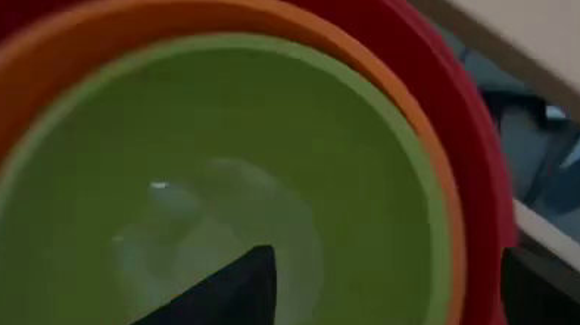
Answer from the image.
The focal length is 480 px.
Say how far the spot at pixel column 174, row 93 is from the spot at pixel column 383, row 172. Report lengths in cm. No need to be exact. 10 centimetres
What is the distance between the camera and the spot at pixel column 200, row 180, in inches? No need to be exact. 9 inches
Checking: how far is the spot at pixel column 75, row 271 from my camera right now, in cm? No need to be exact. 22 centimetres
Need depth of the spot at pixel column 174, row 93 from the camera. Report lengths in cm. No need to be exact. 23 centimetres
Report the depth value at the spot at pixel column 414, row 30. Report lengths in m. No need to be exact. 0.19 metres
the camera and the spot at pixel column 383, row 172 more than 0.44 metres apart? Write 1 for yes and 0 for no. 0
